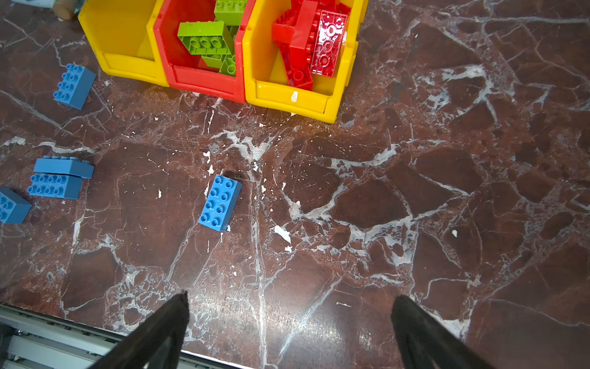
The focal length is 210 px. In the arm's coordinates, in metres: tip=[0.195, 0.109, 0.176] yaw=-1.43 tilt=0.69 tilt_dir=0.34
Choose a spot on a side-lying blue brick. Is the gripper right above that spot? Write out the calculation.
Side-lying blue brick: pixel (52, 164)
Going straight down, the gripper lands at: (307, 258)
Offset right in the image ≈ -0.365 m
Offset up in the image ≈ 0.122 m
Image right, in the arm's axes = (cos(yaw), sin(yaw)) = (cos(-1.43), sin(-1.43)) = (0.140, -0.990)
Image up, in the arm's axes = (-sin(yaw), cos(yaw)) = (0.990, 0.140)
Move = offset right × image right + offset up × image up = -0.365 × (0.140, -0.990) + 0.122 × (0.990, 0.140) = (0.070, 0.378) m
Target = tip + move = (0.195, 0.109) + (0.070, 0.378) = (0.265, 0.487) m
Distance to move = √(0.070² + 0.378²) = 0.384 m
Lined up (within 0.02 m)? 0.384 ≥ 0.02, so no
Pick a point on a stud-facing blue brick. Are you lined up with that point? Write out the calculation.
Stud-facing blue brick: pixel (58, 186)
Going straight down, the gripper lands at: (307, 258)
Offset right in the image ≈ -0.364 m
Offset up in the image ≈ 0.095 m
Image right, in the arm's axes = (cos(yaw), sin(yaw)) = (cos(-1.43), sin(-1.43)) = (0.140, -0.990)
Image up, in the arm's axes = (-sin(yaw), cos(yaw)) = (0.990, 0.140)
Move = offset right × image right + offset up × image up = -0.364 × (0.140, -0.990) + 0.095 × (0.990, 0.140) = (0.043, 0.374) m
Target = tip + move = (0.195, 0.109) + (0.043, 0.374) = (0.238, 0.483) m
Distance to move = √(0.043² + 0.374²) = 0.376 m
Lined up (within 0.02 m)? 0.376 ≥ 0.02, so no
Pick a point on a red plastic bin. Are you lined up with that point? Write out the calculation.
Red plastic bin: pixel (189, 74)
Going straight down, the gripper lands at: (307, 258)
Offset right in the image ≈ -0.151 m
Offset up in the image ≈ 0.226 m
Image right, in the arm's axes = (cos(yaw), sin(yaw)) = (cos(-1.43), sin(-1.43)) = (0.140, -0.990)
Image up, in the arm's axes = (-sin(yaw), cos(yaw)) = (0.990, 0.140)
Move = offset right × image right + offset up × image up = -0.151 × (0.140, -0.990) + 0.226 × (0.990, 0.140) = (0.203, 0.181) m
Target = tip + move = (0.195, 0.109) + (0.203, 0.181) = (0.398, 0.290) m
Distance to move = √(0.203² + 0.181²) = 0.272 m
Lined up (within 0.02 m)? 0.272 ≥ 0.02, so no
